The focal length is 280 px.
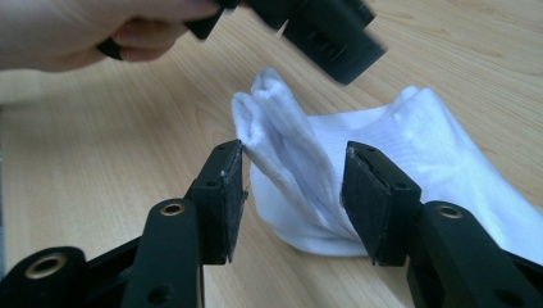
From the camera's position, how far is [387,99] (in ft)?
0.667

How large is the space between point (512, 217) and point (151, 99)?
0.764 feet

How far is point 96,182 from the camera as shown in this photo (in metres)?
0.179

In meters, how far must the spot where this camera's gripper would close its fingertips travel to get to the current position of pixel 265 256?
0.056

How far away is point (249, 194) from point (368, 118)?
92 millimetres

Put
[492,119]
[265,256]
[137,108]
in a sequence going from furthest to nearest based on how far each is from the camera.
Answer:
1. [137,108]
2. [492,119]
3. [265,256]

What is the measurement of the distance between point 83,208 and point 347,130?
171mm

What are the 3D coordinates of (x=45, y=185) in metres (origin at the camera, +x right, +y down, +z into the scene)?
(-0.149, 0.021, 0.182)

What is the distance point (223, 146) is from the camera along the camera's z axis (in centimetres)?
9.8

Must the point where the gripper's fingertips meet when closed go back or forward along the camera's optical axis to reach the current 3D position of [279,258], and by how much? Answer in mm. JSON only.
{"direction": "forward", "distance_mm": 29}

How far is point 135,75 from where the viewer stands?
249 mm

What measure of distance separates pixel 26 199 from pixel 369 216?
208 mm

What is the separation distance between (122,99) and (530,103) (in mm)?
304

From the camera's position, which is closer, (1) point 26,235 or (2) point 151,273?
(2) point 151,273

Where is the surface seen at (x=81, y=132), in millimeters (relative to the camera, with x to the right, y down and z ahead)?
(-144, -16, 209)

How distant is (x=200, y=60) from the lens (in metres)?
0.254

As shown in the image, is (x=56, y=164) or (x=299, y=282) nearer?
(x=299, y=282)

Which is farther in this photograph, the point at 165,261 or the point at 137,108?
the point at 137,108

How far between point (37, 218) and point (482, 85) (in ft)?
1.024

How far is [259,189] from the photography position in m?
0.158

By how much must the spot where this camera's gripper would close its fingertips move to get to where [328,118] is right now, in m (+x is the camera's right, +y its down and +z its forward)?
(0.030, -0.030, 0.078)

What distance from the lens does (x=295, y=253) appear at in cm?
14.2

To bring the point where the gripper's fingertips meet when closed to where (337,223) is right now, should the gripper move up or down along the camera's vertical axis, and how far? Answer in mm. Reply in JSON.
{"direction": "down", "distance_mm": 23}

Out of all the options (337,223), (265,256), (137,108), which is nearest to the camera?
(337,223)

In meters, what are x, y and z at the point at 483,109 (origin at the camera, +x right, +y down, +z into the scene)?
(0.146, -0.030, 0.190)

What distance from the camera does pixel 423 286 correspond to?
2.55 inches

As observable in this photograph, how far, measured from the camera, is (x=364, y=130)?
17.3 cm
